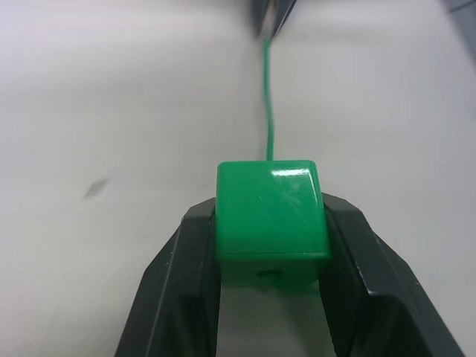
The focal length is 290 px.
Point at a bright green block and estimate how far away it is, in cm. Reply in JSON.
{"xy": [271, 230], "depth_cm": 7.0}
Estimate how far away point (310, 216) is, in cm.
7.1
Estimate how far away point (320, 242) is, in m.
0.068
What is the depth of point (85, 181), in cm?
11.1
